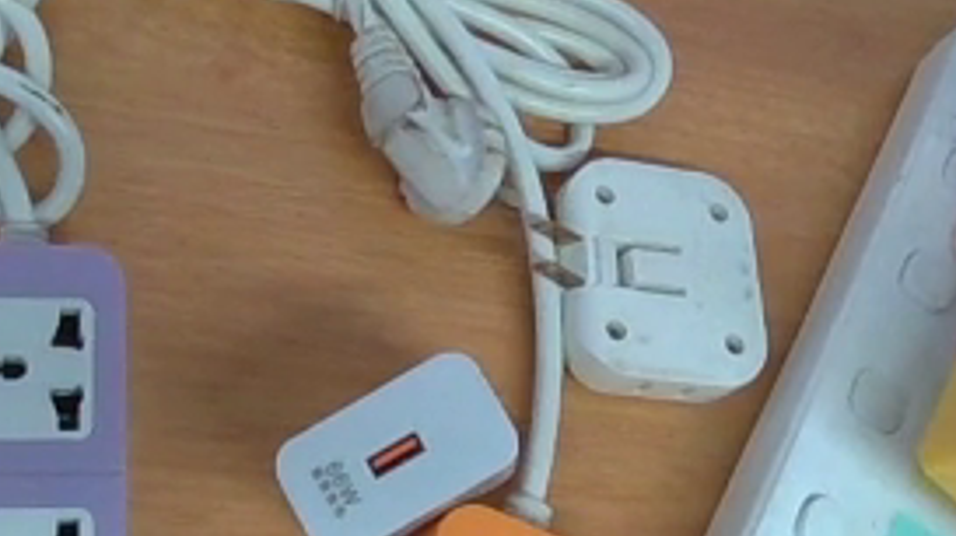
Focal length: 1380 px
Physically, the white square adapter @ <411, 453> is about 2.0 inches in length.
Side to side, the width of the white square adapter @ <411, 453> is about 1.2 inches.
